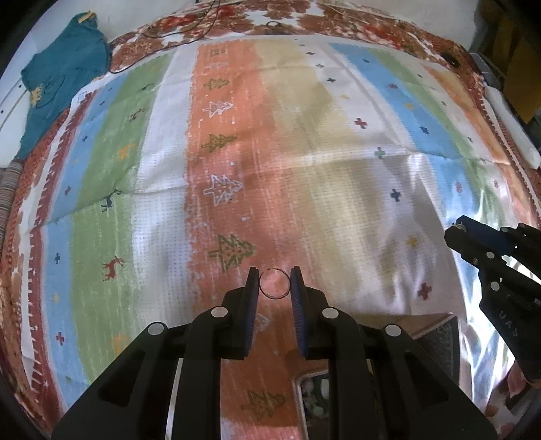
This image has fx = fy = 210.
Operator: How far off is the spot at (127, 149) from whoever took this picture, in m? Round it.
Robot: I'd estimate 0.22 m.
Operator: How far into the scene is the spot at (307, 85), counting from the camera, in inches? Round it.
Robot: 11 in or so.
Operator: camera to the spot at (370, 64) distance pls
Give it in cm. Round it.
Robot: The camera is 33 cm from the spot at (370, 64).
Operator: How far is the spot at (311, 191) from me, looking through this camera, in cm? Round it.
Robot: Approximately 21 cm.
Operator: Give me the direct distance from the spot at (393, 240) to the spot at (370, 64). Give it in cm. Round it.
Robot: They're about 41 cm apart.
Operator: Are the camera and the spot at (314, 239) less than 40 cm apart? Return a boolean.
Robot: True
